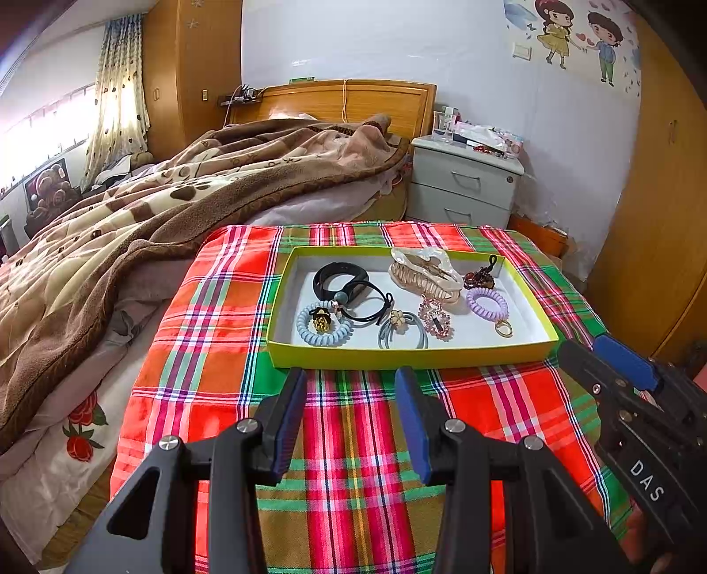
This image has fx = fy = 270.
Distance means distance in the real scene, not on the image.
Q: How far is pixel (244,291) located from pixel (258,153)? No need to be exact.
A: around 87 centimeters
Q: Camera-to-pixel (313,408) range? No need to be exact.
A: around 20 centimeters
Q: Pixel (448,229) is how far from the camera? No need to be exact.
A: around 42 centimeters
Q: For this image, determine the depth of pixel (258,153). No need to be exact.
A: around 91 centimeters
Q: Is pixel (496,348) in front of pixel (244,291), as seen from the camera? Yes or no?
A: yes
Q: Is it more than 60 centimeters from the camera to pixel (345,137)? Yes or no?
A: yes
